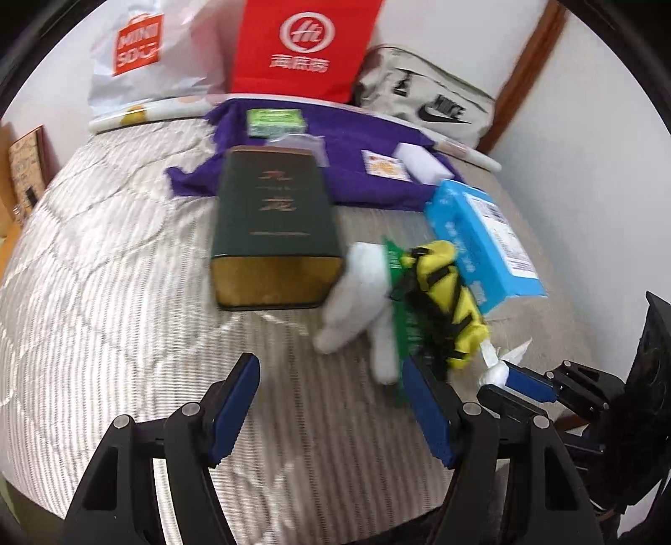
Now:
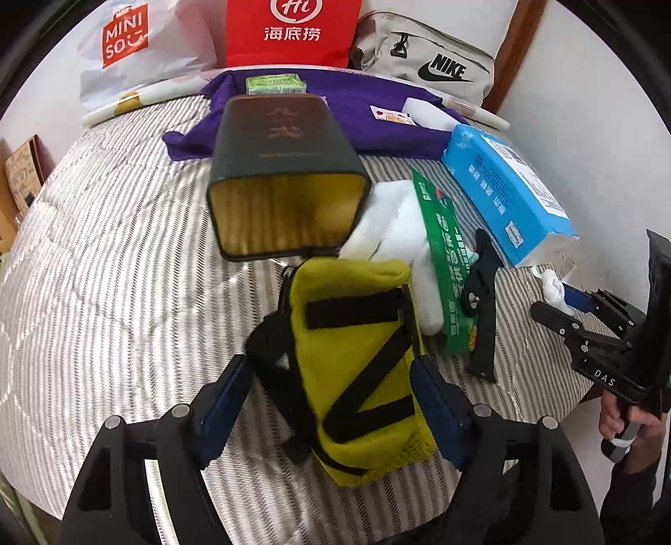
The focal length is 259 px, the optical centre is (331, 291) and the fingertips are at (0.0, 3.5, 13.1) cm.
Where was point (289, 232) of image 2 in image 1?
[274, 292]
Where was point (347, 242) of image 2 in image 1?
[324, 304]
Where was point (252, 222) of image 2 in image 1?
[243, 283]
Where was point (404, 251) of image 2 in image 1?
[371, 317]
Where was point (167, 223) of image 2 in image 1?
[168, 264]
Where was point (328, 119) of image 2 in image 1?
[317, 187]
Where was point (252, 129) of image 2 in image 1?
[249, 195]
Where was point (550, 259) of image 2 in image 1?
[513, 312]
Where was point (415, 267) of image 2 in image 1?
[378, 330]
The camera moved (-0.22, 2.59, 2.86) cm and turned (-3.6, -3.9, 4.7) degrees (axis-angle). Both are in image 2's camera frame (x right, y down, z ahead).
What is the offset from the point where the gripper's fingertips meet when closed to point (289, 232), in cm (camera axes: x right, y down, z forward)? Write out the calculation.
In image 1: (274, 292)
Lens distortion: small
Corrected for the turn = (274, 292) rotated by (3.6, 3.9, -4.7) degrees = (292, 280)
Shift in y = 280 - 232 = 48 px
Pixels from centre = 280 - 291 = -11 px
Depth = (focal length * move down - pixels from centre * move ahead) / shift = (259 * 2.59 - (-11) * 2.86) / 48 = (670.81 - (-31.46)) / 48 = 702.27 / 48 = 14.6 cm
Right of the camera = (x - centre x) * depth / focal length = (289 - 331) * 14.6 / 259 = -2.4 cm
Down from the camera = (y - centre y) * depth / focal length = (232 - 291) * 14.6 / 259 = -3.3 cm
From the fingertips = (right, down, depth) - fingertips = (-2.4, -3.3, 14.6) - (0.0, 3.5, 13.1) = (-2.4, -6.8, 1.5) cm
Between the fingers? no
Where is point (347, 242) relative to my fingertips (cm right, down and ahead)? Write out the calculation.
In image 1: (324, 304)
Lens distortion: small
Corrected for the turn = (324, 304) rotated by (3.6, 3.9, -4.7) degrees = (342, 288)
Shift in y = 288 - 242 = 46 px
Pixels from centre = 288 - 291 = -3 px
Depth = (focal length * move down - pixels from centre * move ahead) / shift = (259 * 2.59 - (-3) * 2.86) / 46 = (670.81 - (-8.58)) / 46 = 679.39 / 46 = 14.8 cm
Right of the camera = (x - centre x) * depth / focal length = (347 - 331) * 14.8 / 259 = 0.9 cm
Down from the camera = (y - centre y) * depth / focal length = (242 - 291) * 14.8 / 259 = -2.8 cm
From the fingertips = (right, down, depth) - fingertips = (0.9, -2.8, 14.8) - (0.0, 3.5, 13.1) = (0.9, -6.3, 1.7) cm
Between the fingers? no
